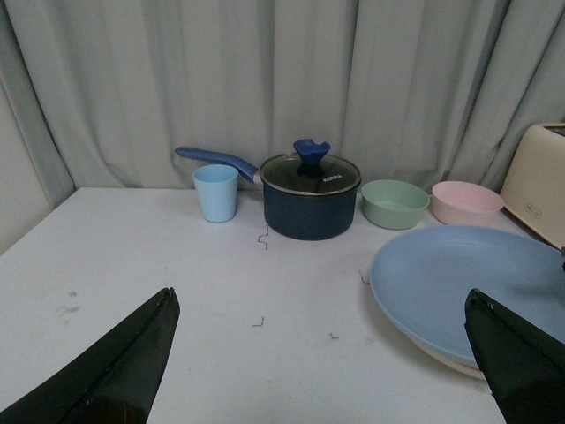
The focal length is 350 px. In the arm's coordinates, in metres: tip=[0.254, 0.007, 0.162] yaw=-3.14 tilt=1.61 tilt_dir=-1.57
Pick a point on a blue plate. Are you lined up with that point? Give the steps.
Blue plate: at (425, 273)
Going straight down, the gripper lands: below the picture
Gap right in the picture ~ 0.199 m
Gap up in the picture ~ 0.315 m
Picture right, in the arm's axes = (cos(yaw), sin(yaw)) = (cos(-3.14), sin(-3.14)) = (-1.000, -0.002)
Picture up, in the arm's axes = (-sin(yaw), cos(yaw)) = (0.002, -1.000)
Move = gap right * picture right + gap up * picture up = 0.199 * (-1.000, -0.002) + 0.315 * (0.002, -1.000) = (-0.198, -0.315) m
Goal = tip + move = (0.254, 0.007) + (-0.198, -0.315) = (0.056, -0.308) m
Length of the move = sqrt((-0.198)**2 + (-0.315)**2) = 0.372 m
Lined up (within 0.02 m)? 0.372 >= 0.02, so no
